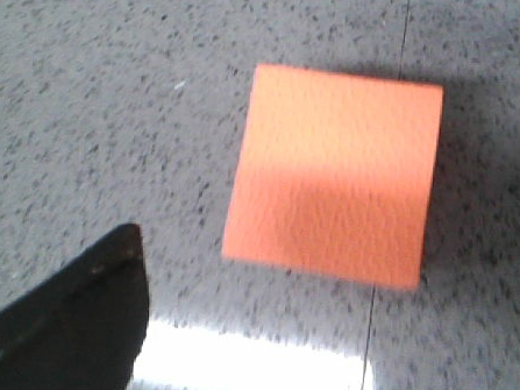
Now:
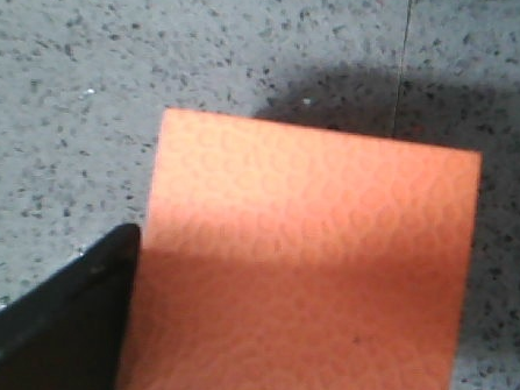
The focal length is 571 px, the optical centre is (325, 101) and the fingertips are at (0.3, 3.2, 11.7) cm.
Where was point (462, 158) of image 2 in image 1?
[431, 90]
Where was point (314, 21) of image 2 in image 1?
[340, 34]
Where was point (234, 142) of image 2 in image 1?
[298, 84]
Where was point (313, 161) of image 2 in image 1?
[345, 95]
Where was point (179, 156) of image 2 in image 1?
[265, 93]
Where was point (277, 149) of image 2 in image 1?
[323, 88]
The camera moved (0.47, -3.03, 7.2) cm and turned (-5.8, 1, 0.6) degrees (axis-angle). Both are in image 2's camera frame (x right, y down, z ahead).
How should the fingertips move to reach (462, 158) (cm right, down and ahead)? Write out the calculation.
Same point in image 1: (431, 90)
Lens distortion: small
With the camera's turn undone = (431, 90) rotated by (5.8, -1, -0.6) degrees = (421, 31)
Parallax in y = 31 − 158 = -127 px
Pixels from centre = 31 − 101 = -70 px
Depth = (focal length × move down − pixels from centre × move ahead) ÷ parallax = (571 × (-3.03) − (-70) × 7.2) ÷ (-127) = (-1730.13 − (-504)) ÷ (-127) = -1226.13 ÷ (-127) = 9.7 cm
Right of the camera = (x − centre x) × depth ÷ focal length = (462 − 325) × 9.7 ÷ 571 = 2.3 cm
Down from the camera = (y − centre y) × depth ÷ focal length = (158 − 101) × 9.7 ÷ 571 = 1.0 cm
From the fingertips = (right, down, depth) − fingertips = (2.3, 1.0, 9.7) − (0.3, 3.2, 11.7) = (2.0, -2.2, -2.0) cm
Between the fingers? no
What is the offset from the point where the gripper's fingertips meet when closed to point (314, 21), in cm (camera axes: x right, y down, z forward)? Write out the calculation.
Same point in image 1: (340, 34)
Lens distortion: small
With the camera's turn undone = (340, 34) rotated by (5.8, -1, -0.6) degrees = (329, -26)
Parallax in y = -26 − 21 = -47 px
Pixels from centre = -26 − 101 = -127 px
Depth = (focal length × move down − pixels from centre × move ahead) ÷ parallax = (571 × (-3.03) − (-127) × 7.2) ÷ (-47) = (-1730.13 − (-914.4)) ÷ (-47) = -815.73 ÷ (-47) = 17.4 cm
Right of the camera = (x − centre x) × depth ÷ focal length = (314 − 325) × 17.4 ÷ 571 = -0.3 cm
Down from the camera = (y − centre y) × depth ÷ focal length = (21 − 101) × 17.4 ÷ 571 = -2.4 cm
From the fingertips = (right, down, depth) − fingertips = (-0.3, -2.4, 17.4) − (0.3, 3.2, 11.7) = (-0.6, -5.6, 5.7) cm
Between the fingers? no
